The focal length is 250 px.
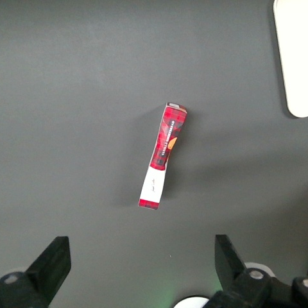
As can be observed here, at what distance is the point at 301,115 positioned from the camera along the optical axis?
0.546 metres

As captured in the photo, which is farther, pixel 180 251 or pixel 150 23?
pixel 180 251

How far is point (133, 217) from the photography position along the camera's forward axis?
0.633 m

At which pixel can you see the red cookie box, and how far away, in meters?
(164,155), 0.478 meters

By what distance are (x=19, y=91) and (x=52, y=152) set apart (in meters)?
0.151

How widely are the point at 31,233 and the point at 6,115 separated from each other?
1.018 ft

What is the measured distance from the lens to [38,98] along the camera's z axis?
556mm

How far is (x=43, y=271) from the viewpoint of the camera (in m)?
0.116

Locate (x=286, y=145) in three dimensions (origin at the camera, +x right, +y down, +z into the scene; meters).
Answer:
(0.310, -0.020, 0.571)

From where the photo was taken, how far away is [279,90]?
0.538 metres

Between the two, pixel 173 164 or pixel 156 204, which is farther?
pixel 173 164

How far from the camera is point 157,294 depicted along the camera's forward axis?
701 mm

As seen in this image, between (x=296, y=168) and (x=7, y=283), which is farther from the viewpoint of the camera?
(x=296, y=168)

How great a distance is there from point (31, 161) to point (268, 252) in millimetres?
652

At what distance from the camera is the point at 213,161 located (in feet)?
1.925

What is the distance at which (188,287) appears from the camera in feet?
2.270

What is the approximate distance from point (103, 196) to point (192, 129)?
272 millimetres

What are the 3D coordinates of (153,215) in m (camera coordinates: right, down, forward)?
(-0.002, 0.157, 0.631)
